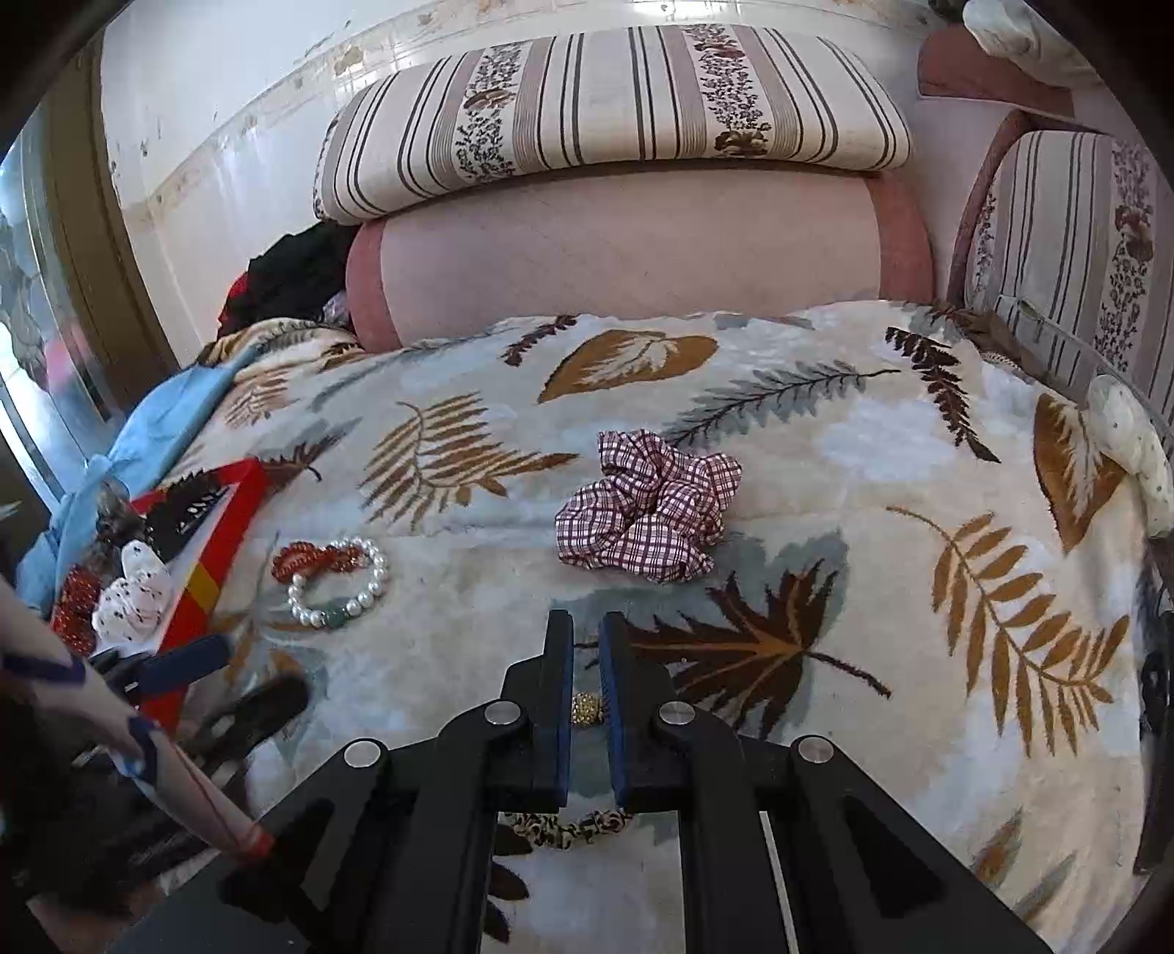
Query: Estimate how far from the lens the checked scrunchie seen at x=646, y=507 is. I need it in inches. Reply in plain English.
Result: The distance between the lens and the checked scrunchie seen at x=646, y=507 is 8.5 inches.
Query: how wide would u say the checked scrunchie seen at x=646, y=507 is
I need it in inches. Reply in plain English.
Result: The checked scrunchie seen at x=646, y=507 has a width of 2.9 inches.
